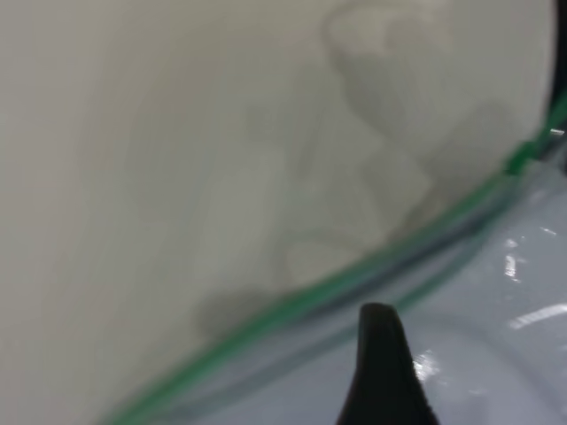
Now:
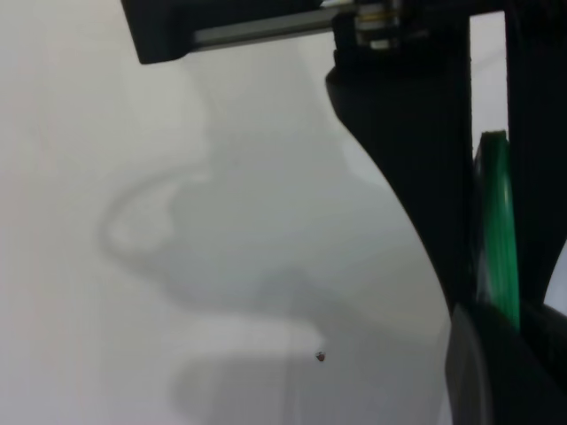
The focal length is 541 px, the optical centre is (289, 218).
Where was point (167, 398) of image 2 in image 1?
[326, 206]
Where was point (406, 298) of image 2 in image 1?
[550, 208]
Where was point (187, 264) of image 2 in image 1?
[376, 111]
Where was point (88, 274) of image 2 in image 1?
[297, 89]
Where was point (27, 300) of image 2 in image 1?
[246, 92]
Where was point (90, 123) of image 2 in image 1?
out of view
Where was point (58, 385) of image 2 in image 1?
[250, 164]
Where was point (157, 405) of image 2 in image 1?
[317, 208]
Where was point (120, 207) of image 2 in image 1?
[339, 46]
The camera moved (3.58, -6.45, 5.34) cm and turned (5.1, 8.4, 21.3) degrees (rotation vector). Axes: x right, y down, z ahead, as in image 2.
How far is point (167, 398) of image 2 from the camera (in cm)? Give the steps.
In image 1: (326, 206)
Lens distortion: small
With the camera's turn undone = (326, 206) rotated by (-5.1, -8.4, -21.3) degrees = (250, 255)
Parallax in y = 255 - 398 = -143 px
Pixels from centre = 255 - 218 = 37 px
Depth = (focal length * move down - pixels from centre * move ahead) / parallax = (541 * (-6.45) - 37 * 5.34) / (-143) = (-3489.45 - 197.58) / (-143) = -3687.03 / (-143) = 25.8 cm
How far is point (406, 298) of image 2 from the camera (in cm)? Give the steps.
In image 1: (550, 208)
Lens distortion: small
With the camera's turn undone = (550, 208) rotated by (-5.1, -8.4, -21.3) degrees = (447, 180)
Parallax in y = 180 - 298 = -118 px
Pixels from centre = 180 - 218 = -38 px
Depth = (focal length * move down - pixels from centre * move ahead) / parallax = (541 * (-6.45) - (-38) * 5.34) / (-118) = (-3489.45 - (-202.92)) / (-118) = -3286.53 / (-118) = 27.9 cm
